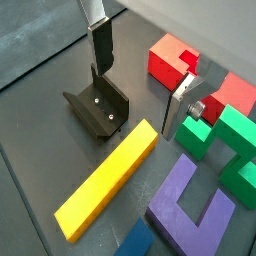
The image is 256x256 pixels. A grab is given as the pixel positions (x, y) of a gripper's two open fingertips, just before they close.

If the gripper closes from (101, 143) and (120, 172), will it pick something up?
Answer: No

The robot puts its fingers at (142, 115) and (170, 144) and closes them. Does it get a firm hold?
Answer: No

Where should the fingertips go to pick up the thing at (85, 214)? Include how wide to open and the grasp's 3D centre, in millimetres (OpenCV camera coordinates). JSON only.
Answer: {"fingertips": [[99, 162], [127, 195]], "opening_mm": 71, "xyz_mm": [-23, 69, 286]}

